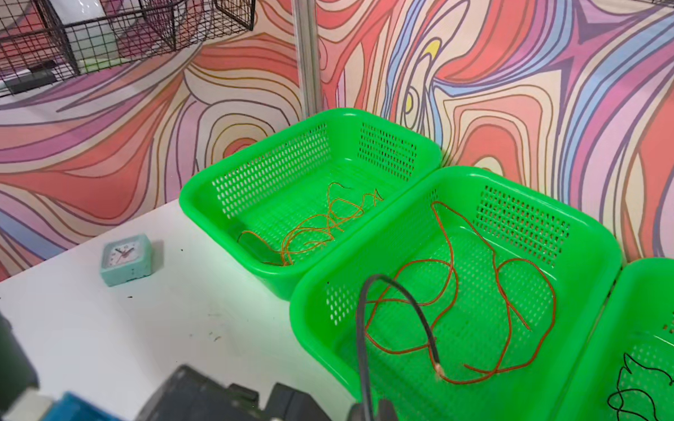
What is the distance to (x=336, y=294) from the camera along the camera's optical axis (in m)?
0.466

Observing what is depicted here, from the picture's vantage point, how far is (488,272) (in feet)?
1.770

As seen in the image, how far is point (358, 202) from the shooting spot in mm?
672

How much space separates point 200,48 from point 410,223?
0.479 m

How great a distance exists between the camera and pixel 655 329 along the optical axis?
0.442 meters

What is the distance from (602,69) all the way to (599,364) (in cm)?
31.8

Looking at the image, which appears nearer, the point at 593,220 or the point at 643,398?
the point at 643,398

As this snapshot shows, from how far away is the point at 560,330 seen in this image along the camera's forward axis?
0.410 meters

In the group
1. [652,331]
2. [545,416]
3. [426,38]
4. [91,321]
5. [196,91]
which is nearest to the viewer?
[545,416]

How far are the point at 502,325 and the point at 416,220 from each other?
0.175 m

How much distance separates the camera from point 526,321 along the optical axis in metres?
0.478

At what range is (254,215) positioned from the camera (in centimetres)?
65.9

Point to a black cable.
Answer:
(360, 337)

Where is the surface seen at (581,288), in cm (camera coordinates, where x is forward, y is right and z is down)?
(45.0, 30.5, 9.1)

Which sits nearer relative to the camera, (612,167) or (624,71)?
(624,71)

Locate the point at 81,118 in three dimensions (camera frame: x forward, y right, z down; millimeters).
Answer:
(632, -402, -138)

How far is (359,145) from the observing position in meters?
0.752

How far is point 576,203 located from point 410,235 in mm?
240
